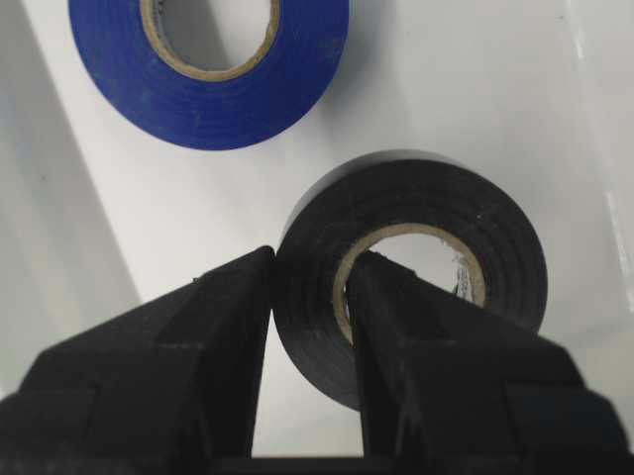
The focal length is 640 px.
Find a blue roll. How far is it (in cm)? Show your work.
Pixel: (209, 89)
Endpoints: (89, 75), (333, 75)
Apparent size = 333 − 89 = 244 px
Physical size ≈ 6.6 cm
Distance = focal length × physical size / apparent size = 640 × 6.6 / 244 = 17.3 cm
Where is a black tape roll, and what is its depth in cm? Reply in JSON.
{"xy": [416, 193], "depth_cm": 14.3}
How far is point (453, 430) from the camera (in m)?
0.076
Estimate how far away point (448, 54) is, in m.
0.200
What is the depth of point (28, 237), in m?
0.191
